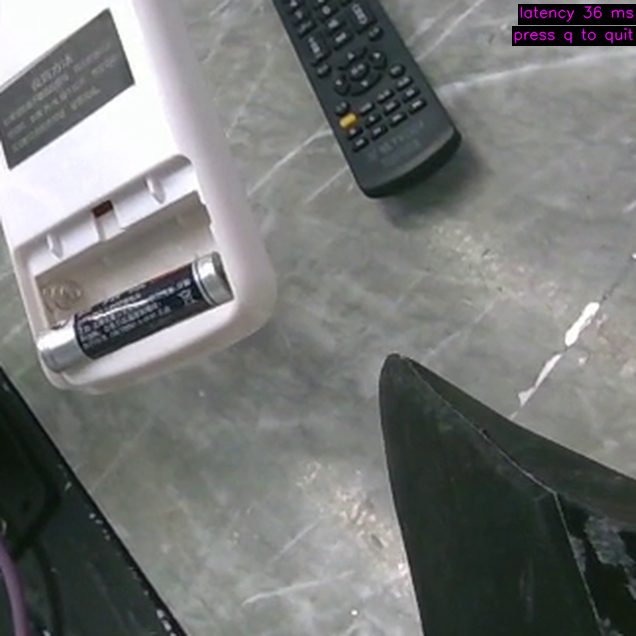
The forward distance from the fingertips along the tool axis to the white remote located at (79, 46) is 5.3 cm.
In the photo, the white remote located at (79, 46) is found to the left of the gripper.
